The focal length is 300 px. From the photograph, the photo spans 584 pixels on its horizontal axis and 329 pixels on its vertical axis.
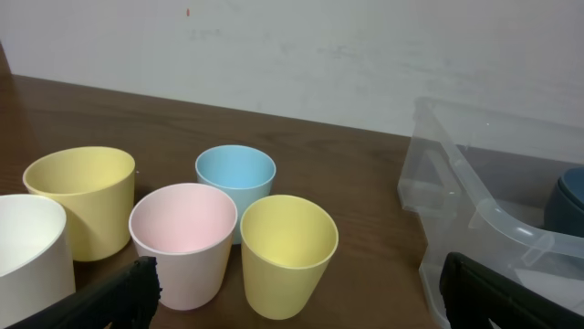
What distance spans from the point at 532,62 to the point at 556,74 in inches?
2.22

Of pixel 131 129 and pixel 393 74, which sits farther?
pixel 393 74

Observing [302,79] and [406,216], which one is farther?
[302,79]

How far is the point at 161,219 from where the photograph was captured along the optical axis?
0.242 metres

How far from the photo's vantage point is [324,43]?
528mm

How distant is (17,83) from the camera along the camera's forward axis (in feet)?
1.823

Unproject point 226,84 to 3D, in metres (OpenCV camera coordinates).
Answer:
(-0.131, -0.157, 0.576)

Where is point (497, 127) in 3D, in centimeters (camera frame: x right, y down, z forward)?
(26.5, -4.9, 38.2)

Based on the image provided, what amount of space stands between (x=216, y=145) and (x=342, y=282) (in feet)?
0.957

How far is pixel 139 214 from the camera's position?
0.215 m

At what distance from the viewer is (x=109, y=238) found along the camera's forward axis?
0.267 m

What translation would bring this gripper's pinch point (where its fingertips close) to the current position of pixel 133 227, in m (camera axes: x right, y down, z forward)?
(-0.110, 0.009, 0.108)

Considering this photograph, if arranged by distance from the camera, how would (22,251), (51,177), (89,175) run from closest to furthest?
1. (22,251)
2. (51,177)
3. (89,175)

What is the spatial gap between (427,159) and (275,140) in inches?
10.02

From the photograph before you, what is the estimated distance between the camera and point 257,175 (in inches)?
12.73

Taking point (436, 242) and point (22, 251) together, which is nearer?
point (22, 251)

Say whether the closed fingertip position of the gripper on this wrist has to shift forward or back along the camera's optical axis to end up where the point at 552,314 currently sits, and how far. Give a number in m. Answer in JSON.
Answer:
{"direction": "back", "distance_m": 0.037}

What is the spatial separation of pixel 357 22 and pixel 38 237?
51.3 cm

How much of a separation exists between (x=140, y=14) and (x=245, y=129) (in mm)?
270

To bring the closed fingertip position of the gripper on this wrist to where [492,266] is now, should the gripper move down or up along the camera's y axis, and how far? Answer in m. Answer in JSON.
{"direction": "down", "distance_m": 0.041}

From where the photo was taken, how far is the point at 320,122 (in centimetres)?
60.9

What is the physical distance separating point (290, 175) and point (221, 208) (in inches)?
7.83

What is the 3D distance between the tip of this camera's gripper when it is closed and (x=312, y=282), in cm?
13.6

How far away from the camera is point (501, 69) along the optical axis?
21.30 inches

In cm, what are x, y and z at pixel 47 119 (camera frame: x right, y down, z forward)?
(-39.5, -7.4, 47.0)

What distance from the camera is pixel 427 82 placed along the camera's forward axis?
558mm

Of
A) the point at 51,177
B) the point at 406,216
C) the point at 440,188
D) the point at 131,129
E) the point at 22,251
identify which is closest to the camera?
the point at 22,251
